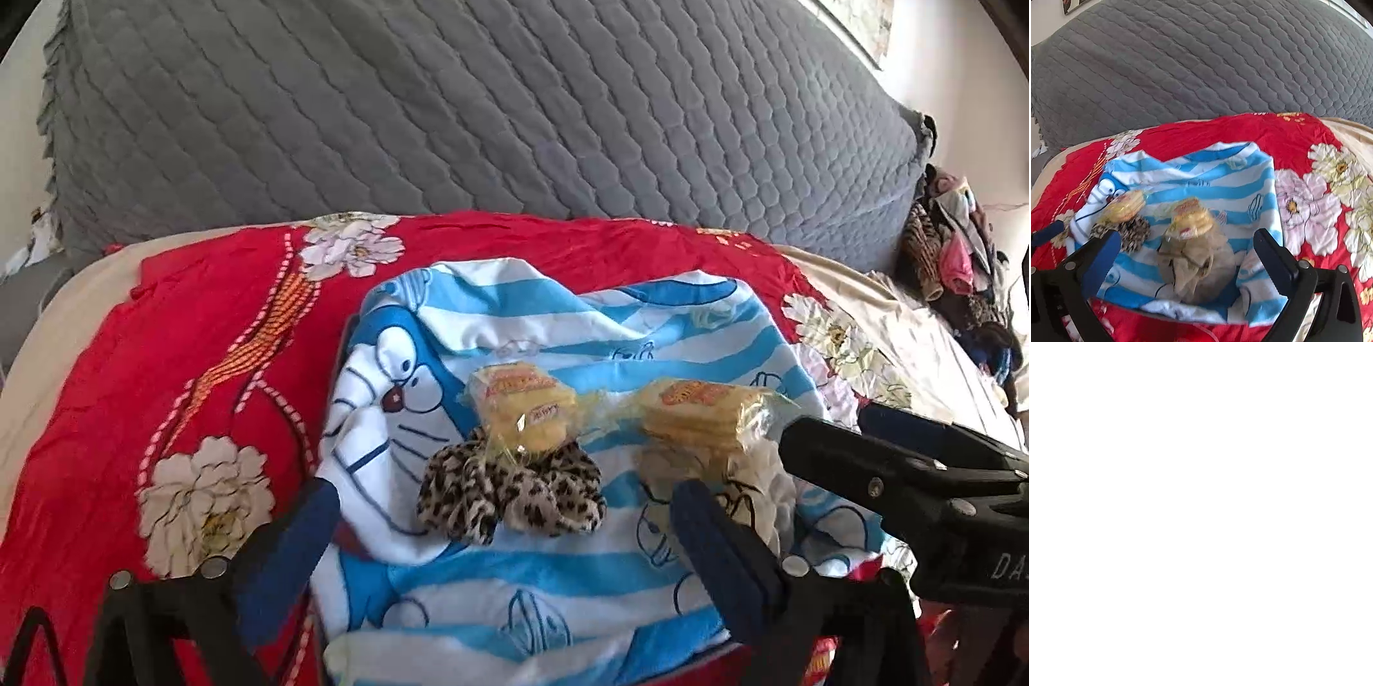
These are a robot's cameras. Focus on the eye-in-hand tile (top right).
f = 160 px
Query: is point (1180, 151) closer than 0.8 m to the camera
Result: yes
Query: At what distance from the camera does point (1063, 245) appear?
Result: 19.7 cm
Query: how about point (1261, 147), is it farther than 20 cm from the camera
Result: yes
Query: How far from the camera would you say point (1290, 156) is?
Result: 27.9 cm
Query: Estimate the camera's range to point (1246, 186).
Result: 24.1 cm
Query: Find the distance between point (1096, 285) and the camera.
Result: 5.5 cm
